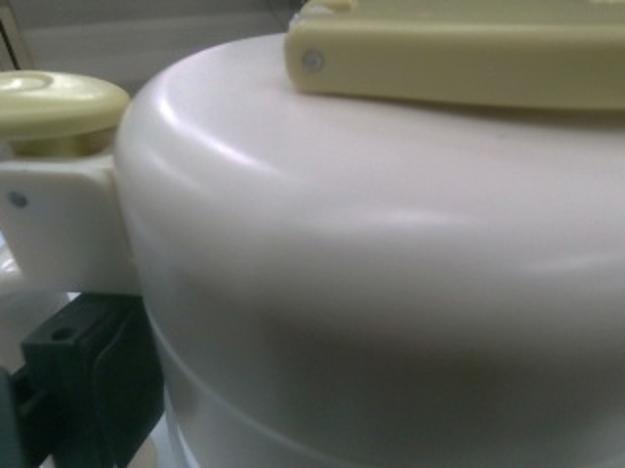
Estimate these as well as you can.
1. For the white thermos at (436, 293) and the spot at (38, 252), whose distance to the camera is larger? Reply in plain English.
The spot at (38, 252) is deeper.
2. From where this photo was taken, how far away is the spot at (352, 289)? Report lengths in mm. Reply in plain English.
The spot at (352, 289) sits about 39 mm away.
3. Which of the two, the spot at (153, 71) or the spot at (327, 353), is further from the camera? Reply in plain English.
The spot at (153, 71), I'd say.
4. What is the direct line distance between the yellow knob at (32, 104) and the spot at (215, 30)? Report lengths in mm. Reply in plain English.
About 1438 mm, straight-line.
